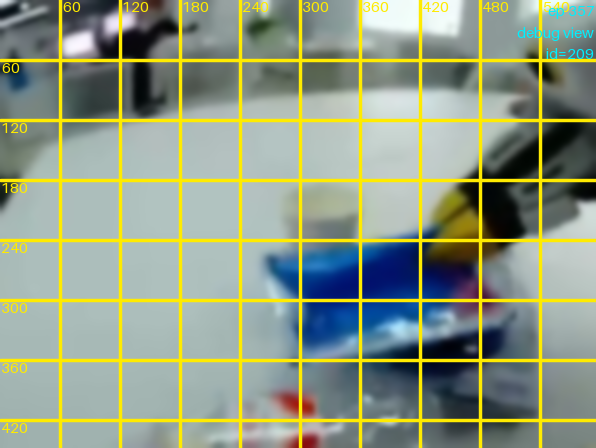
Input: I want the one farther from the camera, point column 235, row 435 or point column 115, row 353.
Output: point column 115, row 353
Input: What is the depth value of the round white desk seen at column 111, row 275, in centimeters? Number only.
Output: 40
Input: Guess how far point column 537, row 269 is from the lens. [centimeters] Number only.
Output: 37
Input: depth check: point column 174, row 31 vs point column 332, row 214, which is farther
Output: point column 174, row 31
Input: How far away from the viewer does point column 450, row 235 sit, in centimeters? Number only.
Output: 22
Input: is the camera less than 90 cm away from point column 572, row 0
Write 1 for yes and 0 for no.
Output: 0
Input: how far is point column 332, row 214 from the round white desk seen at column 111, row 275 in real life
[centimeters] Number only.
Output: 25
